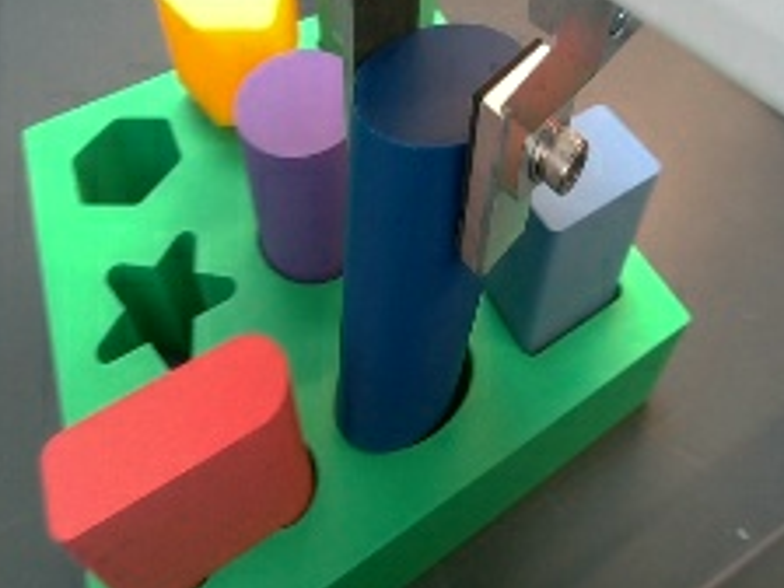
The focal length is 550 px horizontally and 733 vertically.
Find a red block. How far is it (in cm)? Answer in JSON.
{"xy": [176, 477], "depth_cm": 13.8}
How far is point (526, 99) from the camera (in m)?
0.109
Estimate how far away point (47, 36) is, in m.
0.406
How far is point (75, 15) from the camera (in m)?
0.419
